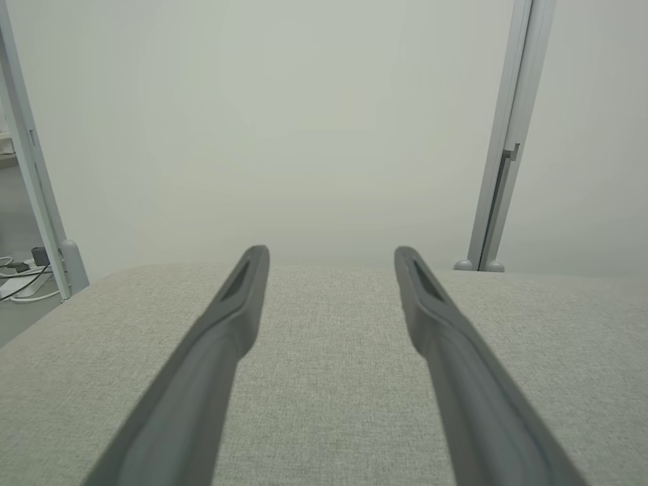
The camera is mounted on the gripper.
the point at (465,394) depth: 60mm
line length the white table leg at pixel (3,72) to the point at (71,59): 197mm
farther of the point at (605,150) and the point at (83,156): the point at (83,156)
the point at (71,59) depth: 656mm
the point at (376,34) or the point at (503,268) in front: the point at (376,34)
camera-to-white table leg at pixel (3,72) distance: 707mm
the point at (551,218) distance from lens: 687mm
